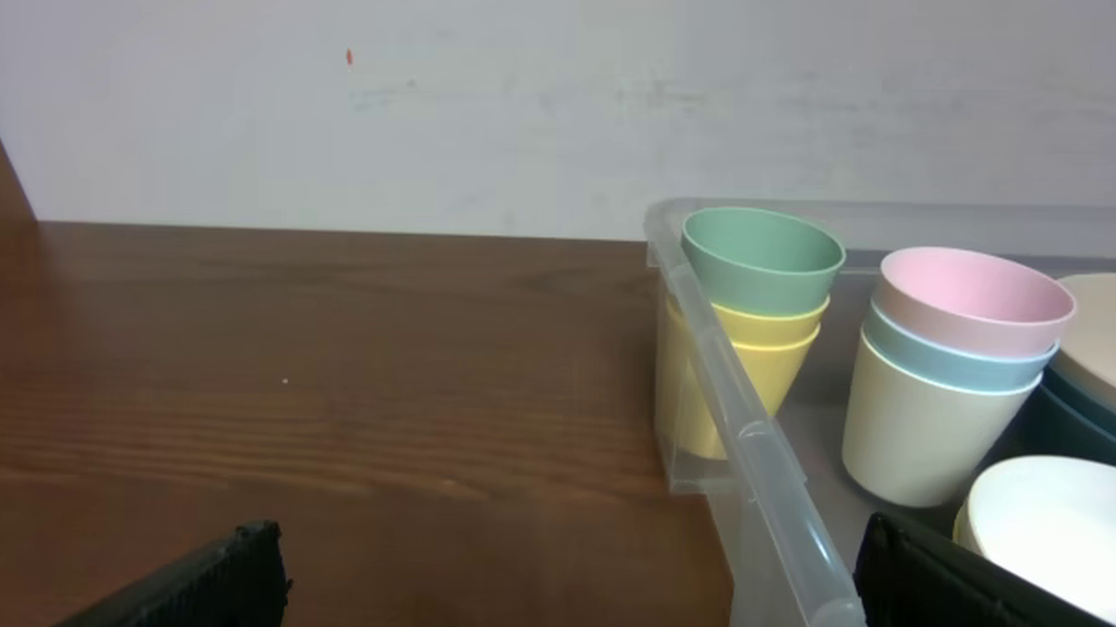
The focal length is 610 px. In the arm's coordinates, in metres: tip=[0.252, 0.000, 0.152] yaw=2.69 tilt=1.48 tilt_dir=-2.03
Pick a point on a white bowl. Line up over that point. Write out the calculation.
White bowl: at (1057, 509)
Where the gripper would land: below the picture
Error right in the picture ≈ 0.208 m
Error up in the picture ≈ 0.107 m
Picture right, in the arm's axes = (cos(yaw), sin(yaw)) = (cos(2.69), sin(2.69)) = (-0.900, 0.436)
Picture up, in the arm's axes = (-sin(yaw), cos(yaw)) = (-0.436, -0.900)
Move = error right · picture right + error up · picture up = 0.208 · (-0.900, 0.436) + 0.107 · (-0.436, -0.900) = (-0.234, -0.006) m
Goal = tip + move = (0.252, 0.000) + (-0.234, -0.006) = (0.018, -0.006) m
Length of the move = √((-0.234)² + (-0.006)²) = 0.234 m
Lined up before moving (within 0.02 m)? 0.234 ≥ 0.02, so no
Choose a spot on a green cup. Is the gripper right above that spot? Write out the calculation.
Green cup: at (738, 242)
Where the gripper would land: below the picture
Error right in the picture ≈ 0.096 m
Error up in the picture ≈ 0.231 m
Picture right, in the arm's axes = (cos(yaw), sin(yaw)) = (cos(2.69), sin(2.69)) = (-0.900, 0.436)
Picture up, in the arm's axes = (-sin(yaw), cos(yaw)) = (-0.436, -0.900)
Move = error right · picture right + error up · picture up = 0.096 · (-0.900, 0.436) + 0.231 · (-0.436, -0.900) = (-0.187, -0.166) m
Goal = tip + move = (0.252, 0.000) + (-0.187, -0.166) = (0.065, -0.166) m
Length of the move = √((-0.187)² + (-0.166)²) = 0.250 m
Lined up (within 0.02 m)? 0.250 ≥ 0.02, so no
